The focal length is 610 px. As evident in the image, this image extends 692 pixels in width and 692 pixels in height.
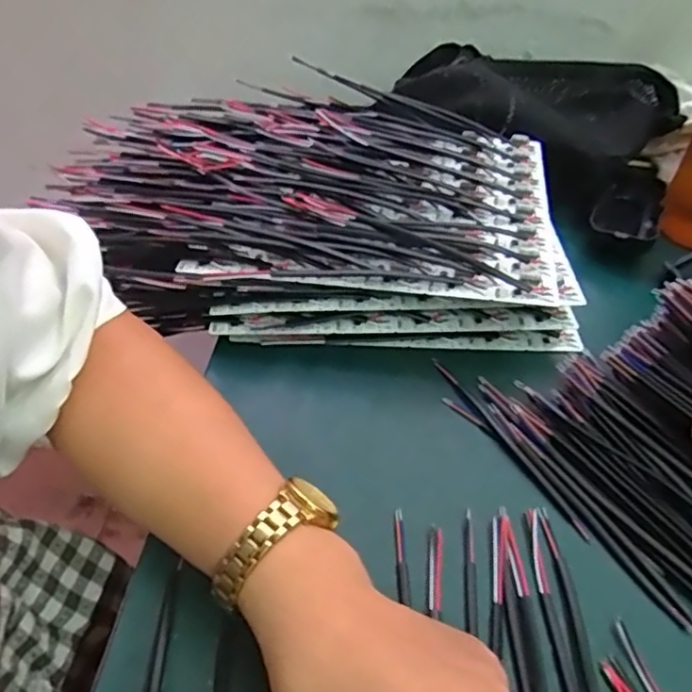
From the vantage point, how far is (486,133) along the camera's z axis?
19.53 inches

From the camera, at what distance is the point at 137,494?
281 mm

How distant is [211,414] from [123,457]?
45 millimetres

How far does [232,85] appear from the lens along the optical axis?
0.61 meters

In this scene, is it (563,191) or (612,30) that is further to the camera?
(612,30)

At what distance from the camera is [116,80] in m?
0.62

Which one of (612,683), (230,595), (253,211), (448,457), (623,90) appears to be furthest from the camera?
(623,90)

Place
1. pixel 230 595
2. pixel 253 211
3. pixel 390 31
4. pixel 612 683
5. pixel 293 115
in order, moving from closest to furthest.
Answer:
1. pixel 230 595
2. pixel 612 683
3. pixel 253 211
4. pixel 293 115
5. pixel 390 31

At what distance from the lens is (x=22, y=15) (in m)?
0.60

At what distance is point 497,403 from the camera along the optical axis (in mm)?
369

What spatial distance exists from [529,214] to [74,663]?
0.40m

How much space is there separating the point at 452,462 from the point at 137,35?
514 millimetres

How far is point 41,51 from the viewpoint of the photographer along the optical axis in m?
0.61

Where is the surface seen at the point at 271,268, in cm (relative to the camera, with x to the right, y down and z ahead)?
(-4.7, -4.9, 38.6)

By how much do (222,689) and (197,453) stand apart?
0.321 ft

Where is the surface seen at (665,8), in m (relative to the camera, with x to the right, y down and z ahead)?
(0.288, -0.305, 0.553)

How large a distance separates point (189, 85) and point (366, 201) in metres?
0.30

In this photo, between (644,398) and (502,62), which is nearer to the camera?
(644,398)

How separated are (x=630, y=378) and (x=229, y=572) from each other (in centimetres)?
26.5

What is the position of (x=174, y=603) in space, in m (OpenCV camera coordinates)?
(-0.077, 0.116, 0.277)

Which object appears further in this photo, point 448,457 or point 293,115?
point 293,115

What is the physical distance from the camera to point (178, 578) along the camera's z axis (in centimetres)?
28.5

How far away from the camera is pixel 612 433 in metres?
0.35
